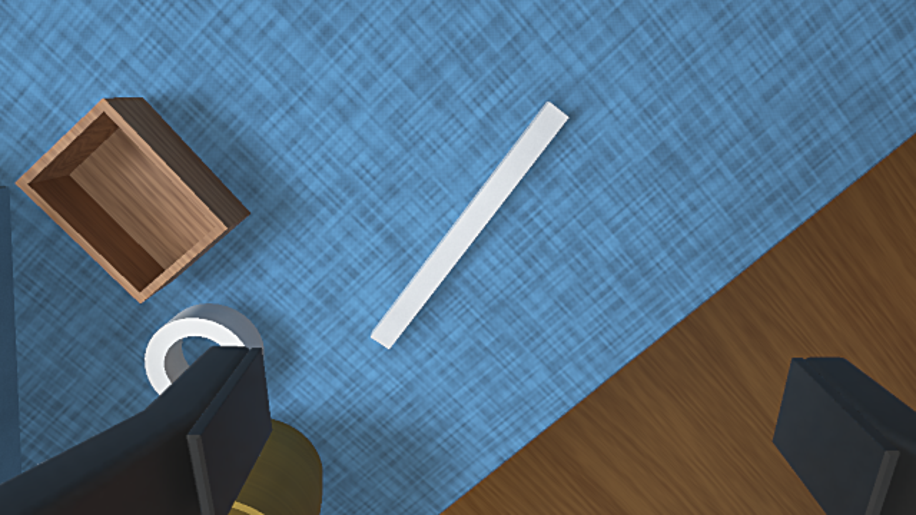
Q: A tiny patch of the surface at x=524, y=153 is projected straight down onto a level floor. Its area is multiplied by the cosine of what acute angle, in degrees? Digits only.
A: 0
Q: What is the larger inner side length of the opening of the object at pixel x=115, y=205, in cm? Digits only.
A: 6.0
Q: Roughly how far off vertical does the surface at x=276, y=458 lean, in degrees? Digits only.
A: 4
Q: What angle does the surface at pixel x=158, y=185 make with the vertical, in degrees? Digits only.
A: 90
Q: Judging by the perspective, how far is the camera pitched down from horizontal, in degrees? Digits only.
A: 74
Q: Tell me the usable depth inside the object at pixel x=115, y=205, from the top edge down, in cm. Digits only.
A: 2.7
